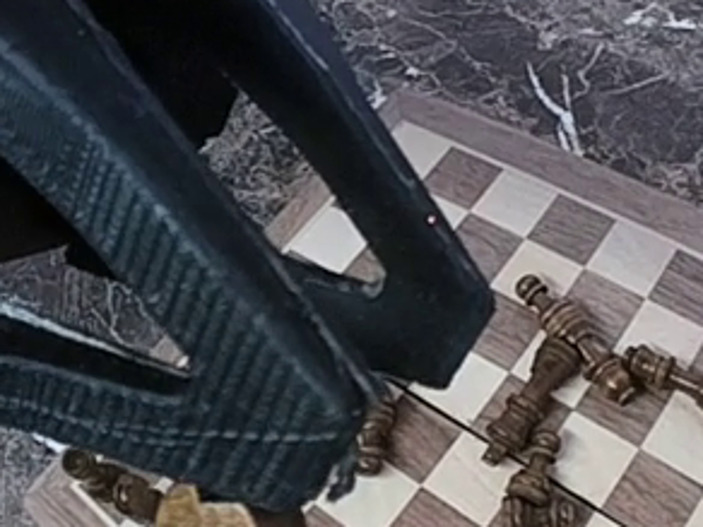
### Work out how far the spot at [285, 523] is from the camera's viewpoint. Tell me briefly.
Depth: 79 millimetres.

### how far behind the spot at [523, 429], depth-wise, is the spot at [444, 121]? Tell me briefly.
Approximately 117 millimetres.

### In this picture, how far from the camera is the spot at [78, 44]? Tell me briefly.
About 74 millimetres.

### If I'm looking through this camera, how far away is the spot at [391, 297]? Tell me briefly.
Estimated at 111 millimetres.

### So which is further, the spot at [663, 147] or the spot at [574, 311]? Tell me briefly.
The spot at [663, 147] is the more distant one.

